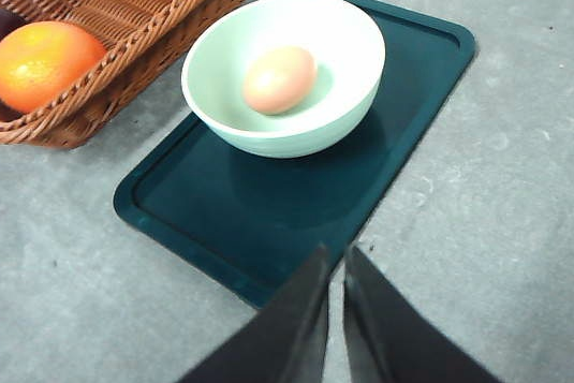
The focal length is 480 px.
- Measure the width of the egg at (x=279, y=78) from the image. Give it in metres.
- 0.058 m
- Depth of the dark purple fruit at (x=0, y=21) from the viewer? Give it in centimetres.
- 36.6 cm
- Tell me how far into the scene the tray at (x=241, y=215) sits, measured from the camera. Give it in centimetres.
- 31.7 cm
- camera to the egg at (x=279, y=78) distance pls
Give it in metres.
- 0.341 m
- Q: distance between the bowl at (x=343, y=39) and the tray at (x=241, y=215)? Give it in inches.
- 5.7 in
